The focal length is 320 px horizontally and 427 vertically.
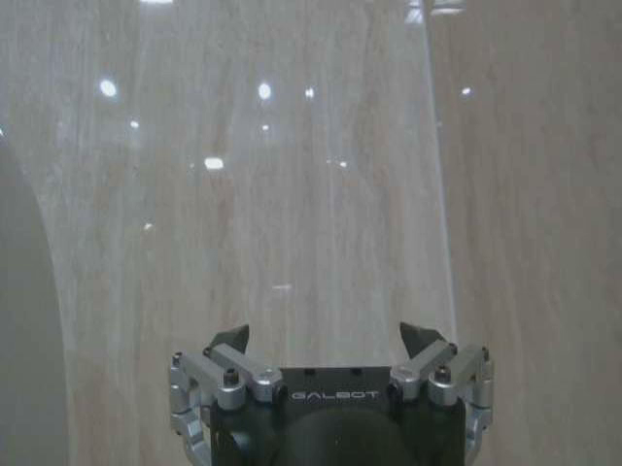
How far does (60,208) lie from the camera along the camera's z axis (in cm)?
45.5

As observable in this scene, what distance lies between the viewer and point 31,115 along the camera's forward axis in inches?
18.34

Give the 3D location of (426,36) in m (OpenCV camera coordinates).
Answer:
(0.190, -0.252, 0.529)

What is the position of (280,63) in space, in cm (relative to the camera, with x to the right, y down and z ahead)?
(-5.5, -21.0, 51.0)

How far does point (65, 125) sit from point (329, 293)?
44.0 cm

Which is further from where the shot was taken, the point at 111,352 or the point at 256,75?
the point at 256,75

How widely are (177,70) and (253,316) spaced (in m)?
0.314

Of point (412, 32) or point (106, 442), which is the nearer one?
point (106, 442)

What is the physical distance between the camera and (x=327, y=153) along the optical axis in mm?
497

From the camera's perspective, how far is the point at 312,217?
1.592ft

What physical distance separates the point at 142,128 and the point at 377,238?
15.05 inches

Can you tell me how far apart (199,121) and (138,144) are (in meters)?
0.094

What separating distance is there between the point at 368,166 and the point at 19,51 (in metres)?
0.550

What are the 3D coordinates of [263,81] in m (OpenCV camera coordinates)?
(-0.080, -0.186, 0.505)

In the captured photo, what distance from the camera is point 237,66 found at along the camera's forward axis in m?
0.504

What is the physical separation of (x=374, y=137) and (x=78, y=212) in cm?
45.5

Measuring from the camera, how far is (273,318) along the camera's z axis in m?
0.463

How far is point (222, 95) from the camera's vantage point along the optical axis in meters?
0.495

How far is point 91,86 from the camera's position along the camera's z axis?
1.570ft

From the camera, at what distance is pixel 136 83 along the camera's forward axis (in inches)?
19.12
